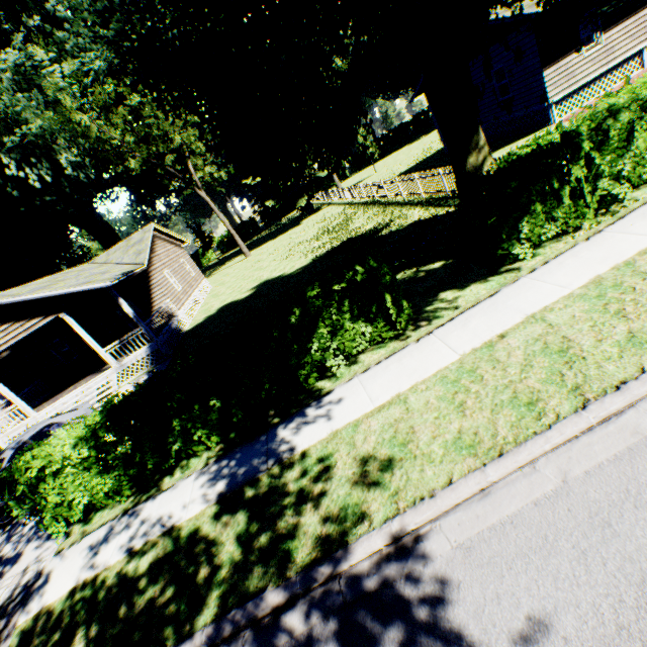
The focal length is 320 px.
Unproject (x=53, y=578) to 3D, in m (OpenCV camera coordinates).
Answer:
(-5.37, 5.07, 6.43)

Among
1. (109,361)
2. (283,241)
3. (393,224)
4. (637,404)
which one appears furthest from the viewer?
(283,241)

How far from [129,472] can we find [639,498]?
856 centimetres

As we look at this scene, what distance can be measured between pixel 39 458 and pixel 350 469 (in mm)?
6834

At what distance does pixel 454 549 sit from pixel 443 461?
1.00 metres

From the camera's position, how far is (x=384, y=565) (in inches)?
146

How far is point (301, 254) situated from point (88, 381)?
14.2m

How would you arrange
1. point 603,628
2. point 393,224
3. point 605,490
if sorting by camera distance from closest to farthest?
point 603,628
point 605,490
point 393,224

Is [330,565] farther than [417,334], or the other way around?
[417,334]

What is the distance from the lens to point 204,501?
19.7 feet

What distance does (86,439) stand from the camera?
6840 mm

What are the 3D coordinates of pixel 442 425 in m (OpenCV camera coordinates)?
(1.73, 1.48, 4.71)

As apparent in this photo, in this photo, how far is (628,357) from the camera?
412 centimetres

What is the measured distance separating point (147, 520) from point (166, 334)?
514 inches

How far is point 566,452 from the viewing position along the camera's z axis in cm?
370

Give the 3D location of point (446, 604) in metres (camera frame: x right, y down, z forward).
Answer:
(1.19, 2.73, 3.14)

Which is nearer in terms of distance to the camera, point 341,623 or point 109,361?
point 341,623

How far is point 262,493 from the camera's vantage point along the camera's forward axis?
5414 mm

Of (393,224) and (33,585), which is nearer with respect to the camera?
(33,585)

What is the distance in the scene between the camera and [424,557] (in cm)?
356

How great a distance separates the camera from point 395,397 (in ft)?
18.6

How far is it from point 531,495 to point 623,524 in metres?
0.74

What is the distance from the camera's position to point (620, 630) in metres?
2.49
